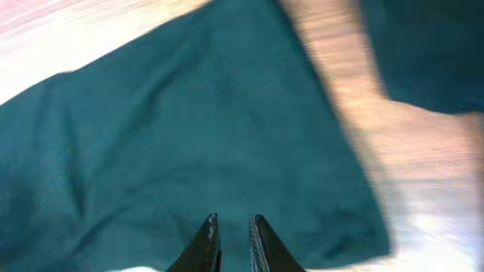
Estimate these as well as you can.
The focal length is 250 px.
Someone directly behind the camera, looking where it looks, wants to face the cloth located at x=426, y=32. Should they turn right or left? right
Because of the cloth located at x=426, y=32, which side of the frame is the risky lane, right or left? right
